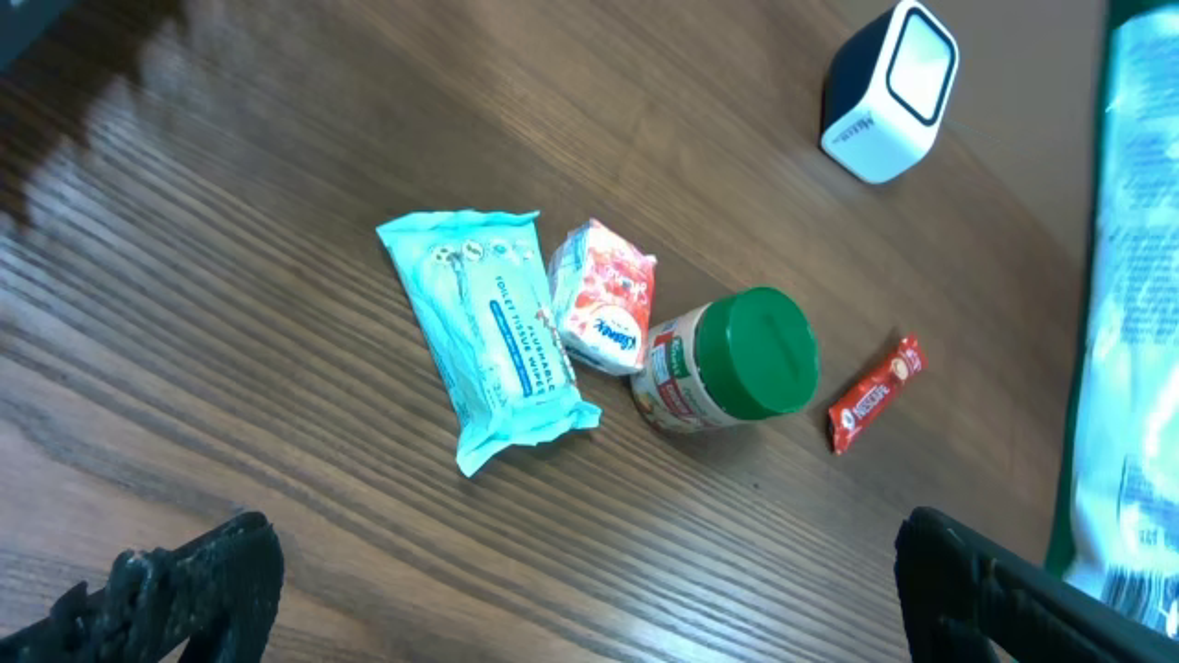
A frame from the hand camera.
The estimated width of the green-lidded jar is 6.1 cm.
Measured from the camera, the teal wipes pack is 28.4 cm away.
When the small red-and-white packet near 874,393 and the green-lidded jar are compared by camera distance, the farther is the small red-and-white packet.
